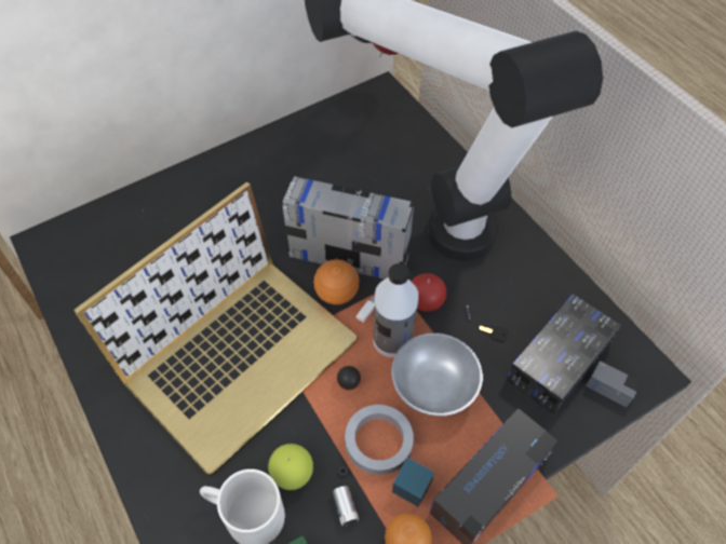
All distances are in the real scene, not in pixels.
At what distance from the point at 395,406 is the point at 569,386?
27.2 cm

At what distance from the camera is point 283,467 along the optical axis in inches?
40.90

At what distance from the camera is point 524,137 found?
38.80 inches

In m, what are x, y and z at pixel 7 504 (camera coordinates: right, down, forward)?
(-0.948, 0.621, 1.849)

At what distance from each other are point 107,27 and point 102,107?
15.7 centimetres

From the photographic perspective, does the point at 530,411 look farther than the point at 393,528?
Yes

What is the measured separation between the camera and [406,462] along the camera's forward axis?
1060 mm

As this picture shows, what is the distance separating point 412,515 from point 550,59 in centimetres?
63.7

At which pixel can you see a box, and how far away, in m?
(562, 353), 1.148 m

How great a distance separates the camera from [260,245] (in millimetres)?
1242

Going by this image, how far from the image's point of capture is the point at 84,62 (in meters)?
1.16

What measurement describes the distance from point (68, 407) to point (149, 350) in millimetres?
1008

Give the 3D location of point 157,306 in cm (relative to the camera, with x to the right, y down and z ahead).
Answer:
(-32.9, 5.4, 112.1)

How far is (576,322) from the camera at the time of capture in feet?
3.87

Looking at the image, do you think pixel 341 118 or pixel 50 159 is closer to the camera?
pixel 50 159

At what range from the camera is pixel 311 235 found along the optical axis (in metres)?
1.25

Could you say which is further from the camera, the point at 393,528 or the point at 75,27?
the point at 75,27

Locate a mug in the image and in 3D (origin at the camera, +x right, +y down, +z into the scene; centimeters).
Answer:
[249,506], at (-17.1, 35.3, 106.1)

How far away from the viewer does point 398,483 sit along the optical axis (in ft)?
3.42

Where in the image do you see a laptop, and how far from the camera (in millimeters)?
(214, 332), 1215 millimeters
